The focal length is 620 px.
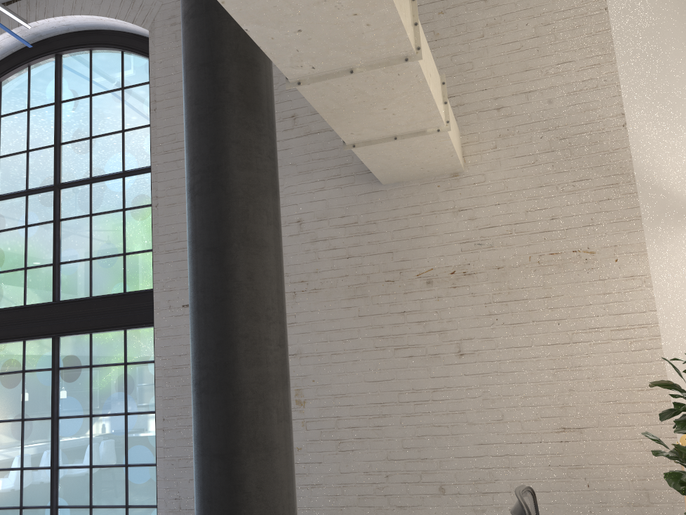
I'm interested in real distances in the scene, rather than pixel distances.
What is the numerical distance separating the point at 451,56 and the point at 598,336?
7.28ft

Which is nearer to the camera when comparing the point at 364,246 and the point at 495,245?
the point at 495,245

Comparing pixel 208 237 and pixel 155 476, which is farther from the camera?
pixel 155 476

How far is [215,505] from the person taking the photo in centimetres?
303

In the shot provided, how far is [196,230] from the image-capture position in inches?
131

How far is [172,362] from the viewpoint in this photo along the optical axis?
4.85 metres

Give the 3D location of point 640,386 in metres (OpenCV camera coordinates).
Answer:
(1.83, 0.79, 3.83)

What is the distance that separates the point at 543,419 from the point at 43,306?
172 inches

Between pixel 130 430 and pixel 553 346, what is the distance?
3489mm

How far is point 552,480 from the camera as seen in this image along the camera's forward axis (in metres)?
3.89

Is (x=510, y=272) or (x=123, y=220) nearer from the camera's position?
(x=510, y=272)

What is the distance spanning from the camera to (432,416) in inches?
165

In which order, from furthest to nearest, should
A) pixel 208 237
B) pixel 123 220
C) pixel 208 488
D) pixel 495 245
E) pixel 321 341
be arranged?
pixel 123 220
pixel 321 341
pixel 495 245
pixel 208 237
pixel 208 488

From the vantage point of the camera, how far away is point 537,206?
13.7ft

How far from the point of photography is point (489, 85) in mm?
4430

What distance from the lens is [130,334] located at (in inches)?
212

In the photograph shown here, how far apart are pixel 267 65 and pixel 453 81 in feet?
5.04

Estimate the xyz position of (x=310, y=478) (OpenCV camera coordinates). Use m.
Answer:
(-0.23, 1.55, 4.36)

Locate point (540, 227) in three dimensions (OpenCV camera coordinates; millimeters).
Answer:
(1320, -202, 4162)

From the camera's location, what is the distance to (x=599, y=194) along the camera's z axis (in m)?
4.08

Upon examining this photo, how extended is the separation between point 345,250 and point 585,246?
64.8 inches

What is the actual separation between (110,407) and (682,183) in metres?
4.71

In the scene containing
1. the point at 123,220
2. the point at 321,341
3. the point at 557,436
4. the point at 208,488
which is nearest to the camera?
the point at 208,488
